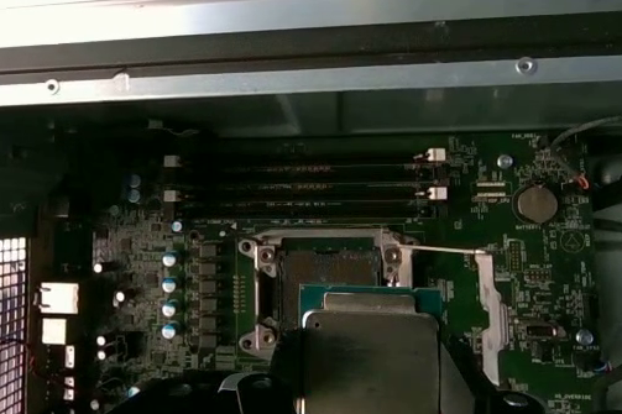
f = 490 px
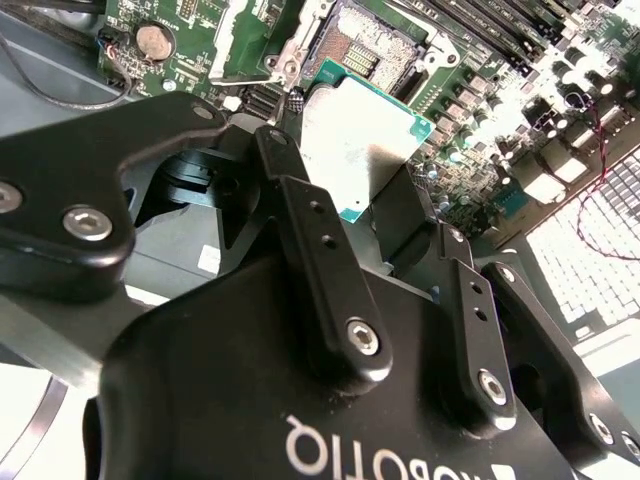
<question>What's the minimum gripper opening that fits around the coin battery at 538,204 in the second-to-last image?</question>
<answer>Maybe 0.8 inches.</answer>
